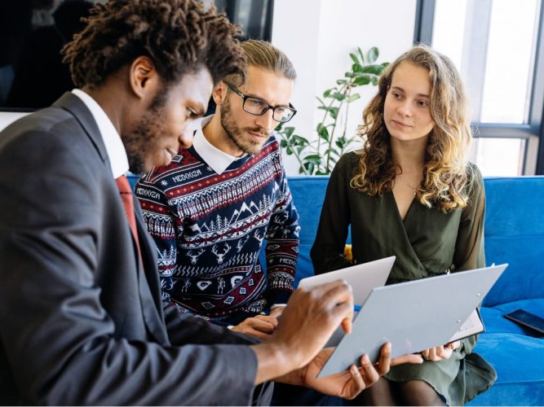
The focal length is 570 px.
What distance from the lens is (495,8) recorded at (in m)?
4.31

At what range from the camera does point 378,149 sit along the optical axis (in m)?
1.85

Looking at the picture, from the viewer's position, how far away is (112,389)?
2.48 ft

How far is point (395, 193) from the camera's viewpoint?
1.81 meters

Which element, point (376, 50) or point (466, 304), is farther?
point (376, 50)

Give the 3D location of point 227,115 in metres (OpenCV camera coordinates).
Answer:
(-0.12, -0.24, 1.55)

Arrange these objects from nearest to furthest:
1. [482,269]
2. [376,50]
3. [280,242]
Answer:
[482,269] → [280,242] → [376,50]

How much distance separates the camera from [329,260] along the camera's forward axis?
1813 mm

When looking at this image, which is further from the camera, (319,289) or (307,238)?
(307,238)

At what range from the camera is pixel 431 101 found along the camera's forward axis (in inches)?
68.0

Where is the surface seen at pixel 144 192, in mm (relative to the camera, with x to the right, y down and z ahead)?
(-332, -29, 1489)

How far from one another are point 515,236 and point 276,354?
1696mm

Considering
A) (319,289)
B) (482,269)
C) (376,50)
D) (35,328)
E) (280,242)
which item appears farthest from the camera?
(376,50)

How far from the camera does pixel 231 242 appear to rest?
63.8 inches

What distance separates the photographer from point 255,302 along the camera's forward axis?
172 centimetres

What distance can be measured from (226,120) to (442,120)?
26.2 inches

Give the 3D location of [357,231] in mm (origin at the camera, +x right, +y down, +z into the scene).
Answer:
(268, 88, 1788)

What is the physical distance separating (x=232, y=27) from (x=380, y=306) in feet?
1.90

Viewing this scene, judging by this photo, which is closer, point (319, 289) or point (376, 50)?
point (319, 289)

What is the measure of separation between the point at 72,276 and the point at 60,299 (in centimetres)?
3

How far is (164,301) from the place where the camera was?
1.38 m

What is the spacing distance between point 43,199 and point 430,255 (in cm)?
130

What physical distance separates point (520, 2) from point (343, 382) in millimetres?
4031
